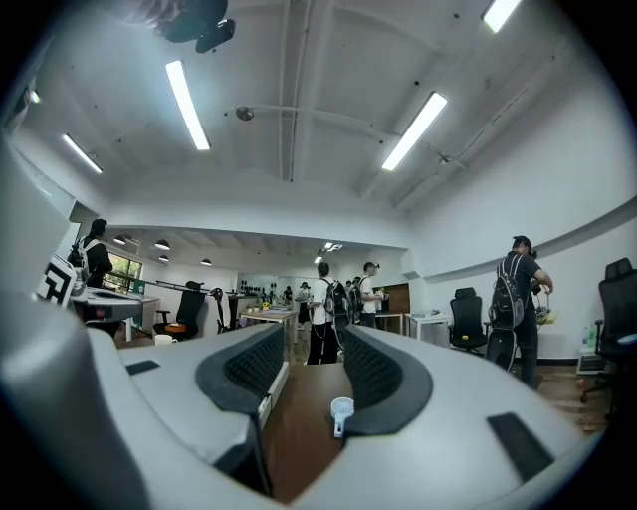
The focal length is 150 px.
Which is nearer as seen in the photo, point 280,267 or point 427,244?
point 427,244

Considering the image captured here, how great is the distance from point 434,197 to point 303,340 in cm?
437.7

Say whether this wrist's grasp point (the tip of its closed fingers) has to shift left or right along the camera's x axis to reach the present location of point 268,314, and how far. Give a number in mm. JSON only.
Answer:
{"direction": "left", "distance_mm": 850}

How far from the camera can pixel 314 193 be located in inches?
116.37

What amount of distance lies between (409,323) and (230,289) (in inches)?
213.53

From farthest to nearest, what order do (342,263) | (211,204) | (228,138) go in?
(342,263)
(211,204)
(228,138)

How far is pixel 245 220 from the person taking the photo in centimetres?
256.4

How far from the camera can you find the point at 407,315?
230.4 cm

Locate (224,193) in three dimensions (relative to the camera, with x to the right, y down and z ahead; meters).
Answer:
(-1.832, -1.157, 2.622)

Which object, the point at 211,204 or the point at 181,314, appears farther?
the point at 211,204

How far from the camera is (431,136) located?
5.232 feet

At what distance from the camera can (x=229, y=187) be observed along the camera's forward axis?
2.67m

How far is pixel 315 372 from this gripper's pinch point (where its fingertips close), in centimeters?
70.7

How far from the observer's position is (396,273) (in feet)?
11.86

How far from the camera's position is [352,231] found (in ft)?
9.45

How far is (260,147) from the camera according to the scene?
2.31m

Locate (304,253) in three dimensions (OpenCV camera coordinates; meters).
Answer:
(-0.438, 0.069, 5.397)

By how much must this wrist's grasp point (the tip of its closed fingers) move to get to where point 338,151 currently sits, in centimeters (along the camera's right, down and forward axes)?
(40.2, -178.5, 220.7)

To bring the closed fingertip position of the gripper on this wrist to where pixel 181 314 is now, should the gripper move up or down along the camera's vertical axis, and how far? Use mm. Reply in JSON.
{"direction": "down", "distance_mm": 905}

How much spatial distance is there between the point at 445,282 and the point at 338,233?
2287mm

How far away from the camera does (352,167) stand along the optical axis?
2.62 meters

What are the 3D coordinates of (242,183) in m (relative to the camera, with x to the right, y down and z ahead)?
(-1.507, -1.386, 2.737)

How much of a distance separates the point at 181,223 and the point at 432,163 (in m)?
4.79

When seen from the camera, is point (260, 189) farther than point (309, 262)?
No

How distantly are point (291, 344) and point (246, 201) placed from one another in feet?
10.34

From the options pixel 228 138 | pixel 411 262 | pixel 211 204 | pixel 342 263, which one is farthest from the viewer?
pixel 342 263

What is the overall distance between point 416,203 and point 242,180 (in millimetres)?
3849
